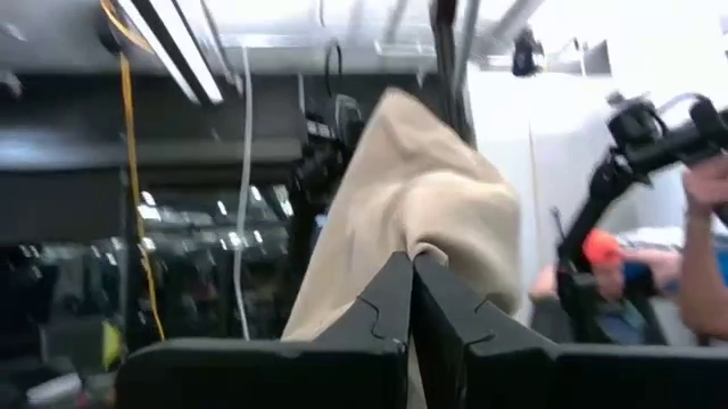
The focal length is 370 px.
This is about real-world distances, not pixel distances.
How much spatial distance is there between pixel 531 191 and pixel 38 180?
3.960 meters

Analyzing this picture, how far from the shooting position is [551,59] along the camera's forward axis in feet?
10.009

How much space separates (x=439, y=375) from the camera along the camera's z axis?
0.076m

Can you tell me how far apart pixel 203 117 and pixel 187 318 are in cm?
166.9

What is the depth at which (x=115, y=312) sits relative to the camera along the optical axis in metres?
2.829

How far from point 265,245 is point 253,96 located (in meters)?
1.312

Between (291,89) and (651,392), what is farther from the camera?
(291,89)

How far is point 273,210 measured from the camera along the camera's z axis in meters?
3.047

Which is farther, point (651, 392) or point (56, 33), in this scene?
point (56, 33)

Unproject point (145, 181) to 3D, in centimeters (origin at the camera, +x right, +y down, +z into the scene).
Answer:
(-184.2, -22.8, 303.3)

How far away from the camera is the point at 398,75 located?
11.082 ft

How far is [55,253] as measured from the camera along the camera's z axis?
2.877 m

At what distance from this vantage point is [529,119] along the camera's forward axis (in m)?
2.972

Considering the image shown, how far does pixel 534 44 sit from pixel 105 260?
374.9cm

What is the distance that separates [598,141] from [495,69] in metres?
1.024

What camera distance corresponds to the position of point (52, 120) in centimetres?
301.6

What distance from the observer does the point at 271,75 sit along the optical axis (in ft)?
10.633

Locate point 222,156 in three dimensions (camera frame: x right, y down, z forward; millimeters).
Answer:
(-1228, -445, 3116)

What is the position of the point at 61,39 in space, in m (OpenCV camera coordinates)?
(-2.249, -1.250, 2.686)

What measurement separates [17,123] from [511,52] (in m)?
4.064
